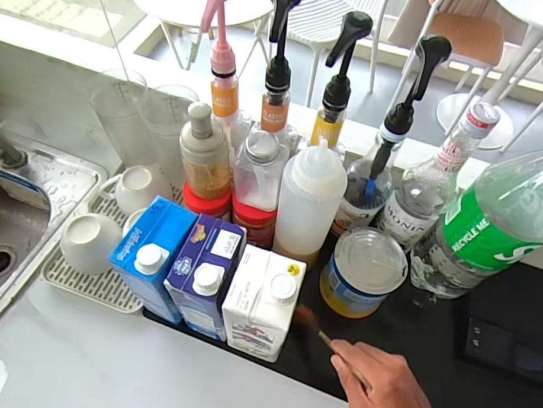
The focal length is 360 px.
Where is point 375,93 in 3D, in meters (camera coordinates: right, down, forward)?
(0.571, -0.602, 1.946)

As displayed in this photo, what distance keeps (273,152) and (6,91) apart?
0.61 m

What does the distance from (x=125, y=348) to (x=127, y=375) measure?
0.117ft

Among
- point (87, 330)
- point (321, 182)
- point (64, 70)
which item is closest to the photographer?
point (321, 182)

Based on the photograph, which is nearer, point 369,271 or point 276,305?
point 276,305

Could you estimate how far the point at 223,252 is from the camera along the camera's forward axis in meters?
0.39

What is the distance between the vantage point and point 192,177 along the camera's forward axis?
1.587ft

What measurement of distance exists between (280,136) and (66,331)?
0.42 meters

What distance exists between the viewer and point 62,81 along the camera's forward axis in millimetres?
636

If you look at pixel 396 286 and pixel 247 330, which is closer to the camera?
pixel 247 330

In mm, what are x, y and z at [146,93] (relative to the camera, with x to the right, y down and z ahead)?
(-192, -170, 545)

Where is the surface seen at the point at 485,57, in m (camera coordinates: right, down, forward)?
(0.944, -0.647, 1.569)

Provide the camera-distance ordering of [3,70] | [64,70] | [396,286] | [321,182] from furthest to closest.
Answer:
1. [3,70]
2. [64,70]
3. [396,286]
4. [321,182]

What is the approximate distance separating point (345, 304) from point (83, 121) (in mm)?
582

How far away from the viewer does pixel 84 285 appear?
0.55 m

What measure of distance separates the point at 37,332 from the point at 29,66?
465 millimetres

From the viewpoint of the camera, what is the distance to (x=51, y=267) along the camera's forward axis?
21.82 inches

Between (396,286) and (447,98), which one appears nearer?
(396,286)

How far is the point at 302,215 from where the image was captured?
439 mm

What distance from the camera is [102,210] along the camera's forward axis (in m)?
0.62

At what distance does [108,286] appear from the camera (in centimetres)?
54.6

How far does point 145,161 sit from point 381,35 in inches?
61.85

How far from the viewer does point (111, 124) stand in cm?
56.1
